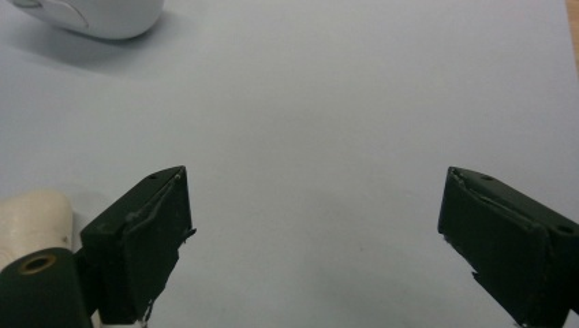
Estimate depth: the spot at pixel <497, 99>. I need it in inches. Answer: approx. 8.3 inches
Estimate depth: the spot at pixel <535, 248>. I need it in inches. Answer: approx. 2.4 inches
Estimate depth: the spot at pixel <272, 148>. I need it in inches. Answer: approx. 7.6 inches
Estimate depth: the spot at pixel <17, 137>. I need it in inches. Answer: approx. 7.9 inches
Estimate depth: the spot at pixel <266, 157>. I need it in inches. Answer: approx. 7.4 inches
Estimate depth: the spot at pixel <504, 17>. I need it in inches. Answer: approx. 10.4 inches
